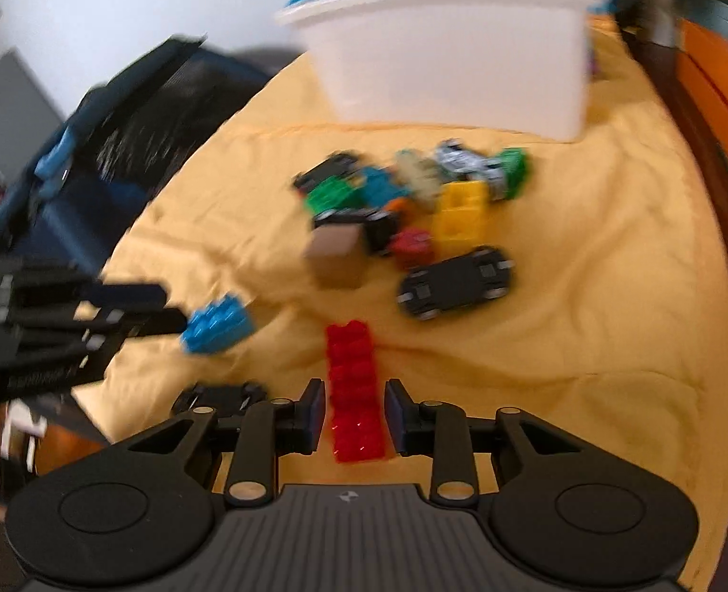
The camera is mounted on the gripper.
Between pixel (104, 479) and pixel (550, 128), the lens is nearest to pixel (104, 479).
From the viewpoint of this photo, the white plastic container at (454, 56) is 19.8 centimeters away.
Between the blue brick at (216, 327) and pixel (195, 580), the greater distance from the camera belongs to the blue brick at (216, 327).
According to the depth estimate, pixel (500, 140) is 23.4 centimeters from the camera.
